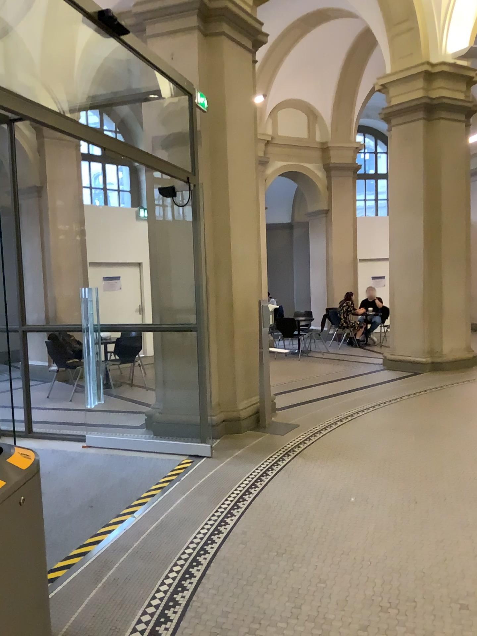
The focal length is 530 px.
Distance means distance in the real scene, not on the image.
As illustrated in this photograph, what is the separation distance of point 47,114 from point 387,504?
10.4 ft

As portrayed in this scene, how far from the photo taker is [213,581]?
2.73 m

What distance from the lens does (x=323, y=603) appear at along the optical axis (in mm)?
2523

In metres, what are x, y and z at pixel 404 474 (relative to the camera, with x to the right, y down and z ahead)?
(1.27, 1.21, 4.05)

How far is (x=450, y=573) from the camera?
2.72 meters

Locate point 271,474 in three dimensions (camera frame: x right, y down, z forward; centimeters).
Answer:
(25, 125, 416)

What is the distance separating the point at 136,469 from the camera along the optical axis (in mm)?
4363

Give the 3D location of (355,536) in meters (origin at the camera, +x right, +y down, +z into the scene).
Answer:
(0.69, 1.31, 3.13)

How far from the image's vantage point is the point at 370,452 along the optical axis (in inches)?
180

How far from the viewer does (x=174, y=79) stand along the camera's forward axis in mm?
4473

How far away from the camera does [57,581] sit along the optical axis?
2.76 meters

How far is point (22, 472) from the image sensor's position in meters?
1.64

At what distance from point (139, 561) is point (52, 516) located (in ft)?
2.96

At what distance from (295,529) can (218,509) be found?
58 centimetres

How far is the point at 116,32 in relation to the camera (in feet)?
11.4

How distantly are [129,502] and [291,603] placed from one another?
159 centimetres
